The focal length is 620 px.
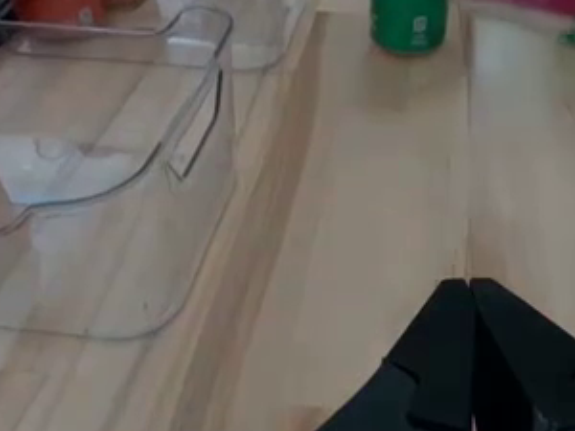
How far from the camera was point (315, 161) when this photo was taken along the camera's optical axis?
0.424 meters

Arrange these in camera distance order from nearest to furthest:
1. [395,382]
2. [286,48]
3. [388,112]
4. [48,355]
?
[395,382] < [48,355] < [388,112] < [286,48]

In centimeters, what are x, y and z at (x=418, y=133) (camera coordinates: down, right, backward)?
(-6.0, 9.5, -43.9)

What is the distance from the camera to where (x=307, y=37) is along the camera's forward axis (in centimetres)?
54.6

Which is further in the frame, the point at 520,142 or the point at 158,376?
the point at 520,142

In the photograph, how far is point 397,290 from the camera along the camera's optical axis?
1.119ft

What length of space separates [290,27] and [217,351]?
13.22 inches

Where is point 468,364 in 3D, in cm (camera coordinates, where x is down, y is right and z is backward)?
(1.7, 2.1, -7.0)

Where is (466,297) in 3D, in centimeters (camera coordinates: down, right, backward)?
(1.3, 2.7, -9.1)

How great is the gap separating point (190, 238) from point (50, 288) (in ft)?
0.252

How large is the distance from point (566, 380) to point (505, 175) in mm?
359

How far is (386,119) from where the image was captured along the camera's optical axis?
1.487ft

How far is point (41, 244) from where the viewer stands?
388 millimetres

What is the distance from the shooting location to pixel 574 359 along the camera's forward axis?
0.069m

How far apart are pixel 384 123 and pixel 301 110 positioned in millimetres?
63

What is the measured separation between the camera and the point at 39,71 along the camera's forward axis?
52.6cm

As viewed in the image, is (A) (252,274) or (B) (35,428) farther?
(A) (252,274)

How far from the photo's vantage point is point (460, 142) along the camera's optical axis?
0.429 m

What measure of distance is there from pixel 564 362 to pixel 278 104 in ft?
1.383

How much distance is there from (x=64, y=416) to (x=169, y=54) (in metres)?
0.322

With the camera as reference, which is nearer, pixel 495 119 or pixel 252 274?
pixel 252 274

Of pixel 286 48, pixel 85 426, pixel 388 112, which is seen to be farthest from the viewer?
pixel 286 48

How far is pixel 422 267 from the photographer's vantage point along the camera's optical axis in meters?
0.351
